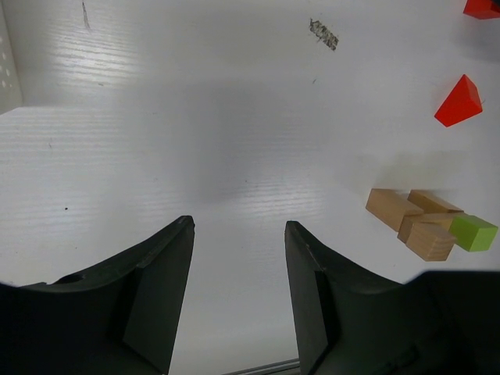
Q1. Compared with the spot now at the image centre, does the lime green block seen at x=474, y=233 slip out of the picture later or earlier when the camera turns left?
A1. earlier

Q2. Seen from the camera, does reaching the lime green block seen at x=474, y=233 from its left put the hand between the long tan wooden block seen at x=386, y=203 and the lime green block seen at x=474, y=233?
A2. yes

